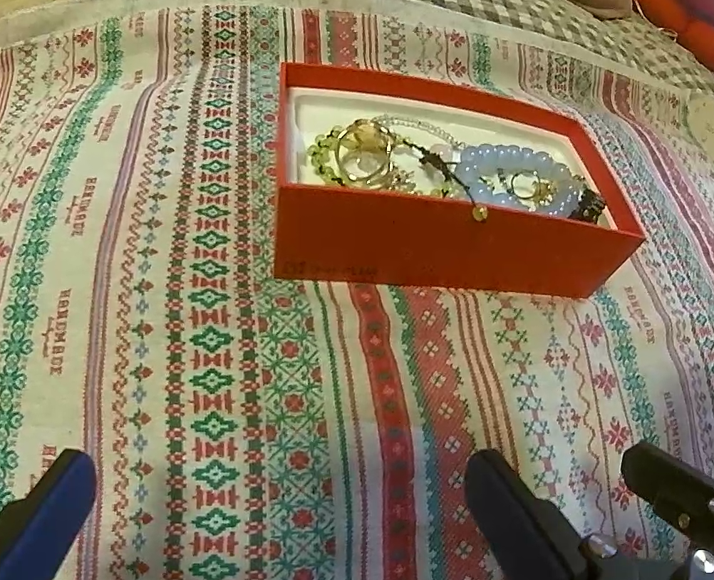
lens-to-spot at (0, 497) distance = 4.5 inches
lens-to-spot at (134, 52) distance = 10.9 inches
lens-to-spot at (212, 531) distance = 5.1 inches
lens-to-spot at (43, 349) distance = 5.9 inches
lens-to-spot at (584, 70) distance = 14.3 inches
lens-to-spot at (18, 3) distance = 9.4 inches
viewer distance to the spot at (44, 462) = 5.0 inches
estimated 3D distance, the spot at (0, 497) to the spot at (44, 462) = 1.0 inches
